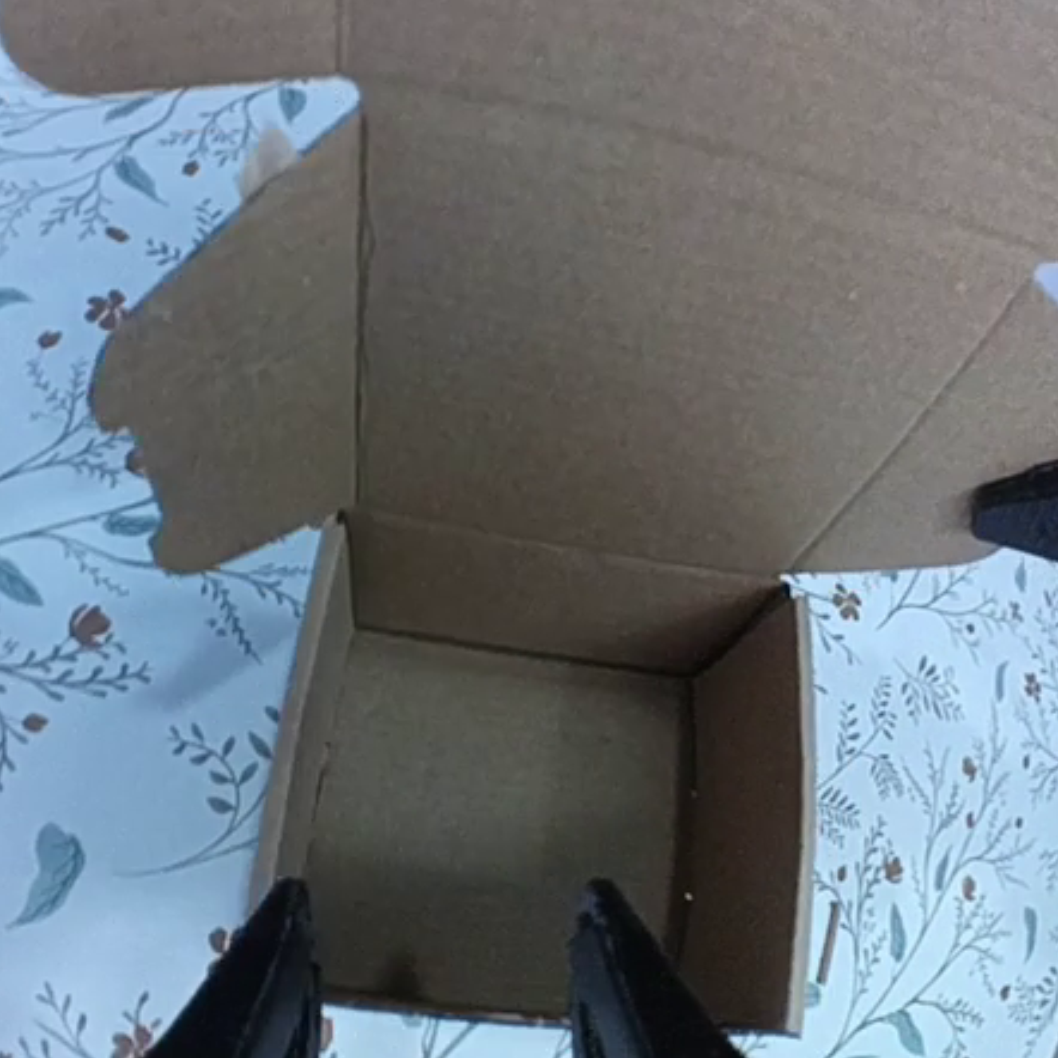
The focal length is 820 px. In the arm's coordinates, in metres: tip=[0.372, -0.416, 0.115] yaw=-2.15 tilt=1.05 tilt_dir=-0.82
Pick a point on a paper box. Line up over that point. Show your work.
Paper box: at (649, 314)
Going straight down, the gripper lands at: (270, 934)
Offset right in the image ≈ 0.016 m
Offset up in the image ≈ 0.078 m
Image right, in the arm's axes = (cos(yaw), sin(yaw)) = (cos(-2.15), sin(-2.15)) = (-0.547, -0.837)
Image up, in the arm's axes = (-sin(yaw), cos(yaw)) = (0.837, -0.547)
Move = offset right * image right + offset up * image up = 0.016 * (-0.547, -0.837) + 0.078 * (0.837, -0.547) = (0.057, -0.056) m
Target = tip + move = (0.372, -0.416) + (0.057, -0.056) = (0.429, -0.472) m
Distance to move = sqrt(0.057^2 + (-0.056)^2) = 0.080 m
Lined up already (within 0.02 m)? 0.080 >= 0.02, so no
